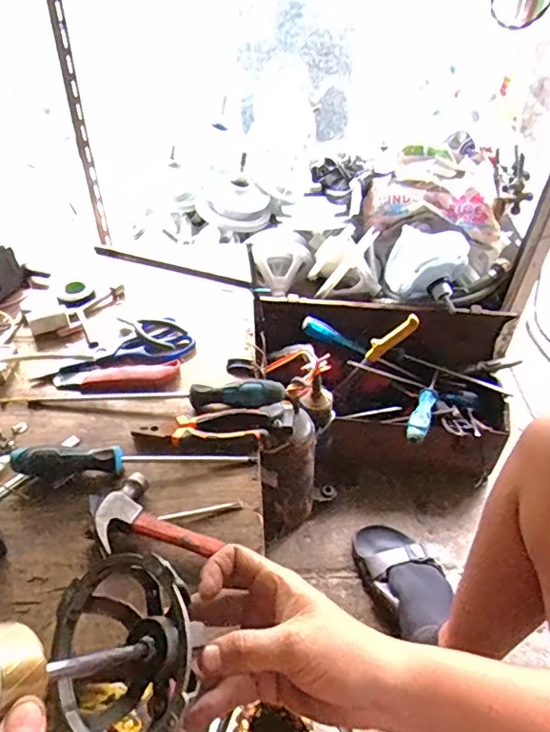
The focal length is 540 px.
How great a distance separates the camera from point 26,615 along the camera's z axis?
1.581 ft

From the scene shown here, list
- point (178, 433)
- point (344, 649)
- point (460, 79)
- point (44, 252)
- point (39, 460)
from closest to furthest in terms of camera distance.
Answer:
point (344, 649)
point (39, 460)
point (178, 433)
point (44, 252)
point (460, 79)

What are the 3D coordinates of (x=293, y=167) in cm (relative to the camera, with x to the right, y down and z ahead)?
(3.6, -38.7, 104.9)

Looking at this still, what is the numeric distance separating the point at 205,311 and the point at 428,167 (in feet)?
1.68

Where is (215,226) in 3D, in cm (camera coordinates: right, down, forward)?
(-11.5, -27.0, 104.3)

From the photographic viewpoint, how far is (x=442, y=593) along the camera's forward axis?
2.502 feet

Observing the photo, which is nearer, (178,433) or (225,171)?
(178,433)

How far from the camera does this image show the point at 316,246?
101.1 cm

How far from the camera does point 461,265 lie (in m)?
0.93

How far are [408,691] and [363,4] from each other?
115.7cm

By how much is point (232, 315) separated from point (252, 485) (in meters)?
0.28

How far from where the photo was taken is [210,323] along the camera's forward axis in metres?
0.77

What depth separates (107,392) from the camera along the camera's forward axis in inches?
27.04

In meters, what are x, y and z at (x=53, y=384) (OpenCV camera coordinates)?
(-0.279, 0.023, 0.678)

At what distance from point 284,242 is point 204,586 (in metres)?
0.80

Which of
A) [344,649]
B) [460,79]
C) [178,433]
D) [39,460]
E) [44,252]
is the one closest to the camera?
[344,649]

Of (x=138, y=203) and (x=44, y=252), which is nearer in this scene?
(x=44, y=252)

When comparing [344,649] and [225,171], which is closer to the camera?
[344,649]

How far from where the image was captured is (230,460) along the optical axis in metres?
0.60

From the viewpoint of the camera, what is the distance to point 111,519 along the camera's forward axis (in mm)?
510

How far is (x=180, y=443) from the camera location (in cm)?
61.3

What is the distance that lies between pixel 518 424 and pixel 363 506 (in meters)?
0.39

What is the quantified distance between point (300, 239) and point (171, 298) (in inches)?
13.08
